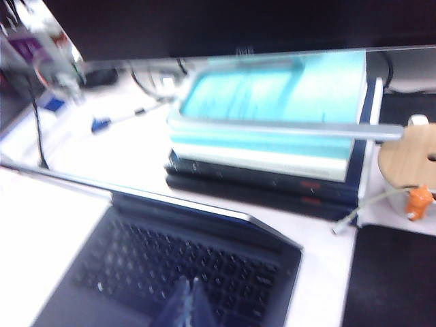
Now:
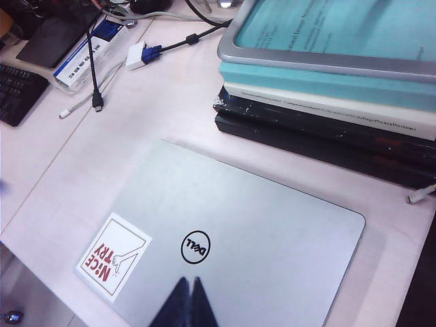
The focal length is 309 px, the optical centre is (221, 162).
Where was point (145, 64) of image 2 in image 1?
[93, 133]
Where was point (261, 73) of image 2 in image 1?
[205, 136]
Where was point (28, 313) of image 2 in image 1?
out of view
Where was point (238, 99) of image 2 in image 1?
[185, 161]
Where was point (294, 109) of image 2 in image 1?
[233, 165]
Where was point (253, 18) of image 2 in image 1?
[194, 93]
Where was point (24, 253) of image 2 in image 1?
out of view
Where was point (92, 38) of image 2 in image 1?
[37, 111]
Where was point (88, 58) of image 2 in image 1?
[32, 130]
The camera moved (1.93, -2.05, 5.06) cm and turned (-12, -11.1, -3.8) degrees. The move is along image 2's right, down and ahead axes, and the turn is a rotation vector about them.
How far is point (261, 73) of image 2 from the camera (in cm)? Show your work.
Match in image 1: (205, 136)
Lens distortion: small
Corrected for the turn = (205, 136) rotated by (12, 11.1, 3.8) degrees = (270, 69)
Parallax in x = 270 - 261 = 9 px, too small to triangulate
Depth ≈ 36.8 cm
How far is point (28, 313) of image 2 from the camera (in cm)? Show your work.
Match in image 1: out of view, so can't triangulate
Depth ≈ 146.0 cm
